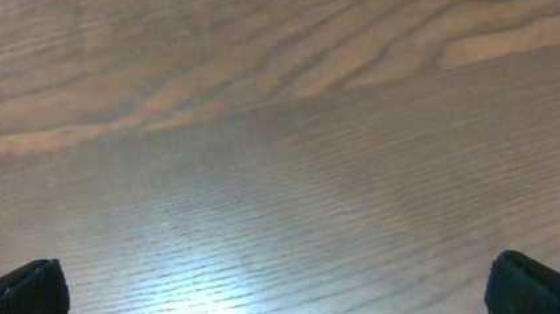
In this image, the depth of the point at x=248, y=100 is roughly 31.1 cm.
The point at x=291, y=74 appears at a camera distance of 30.7 cm.
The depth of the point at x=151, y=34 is 31.2 cm.
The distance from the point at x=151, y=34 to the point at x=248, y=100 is 8.8 cm.
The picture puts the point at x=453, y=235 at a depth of 30.8 cm.
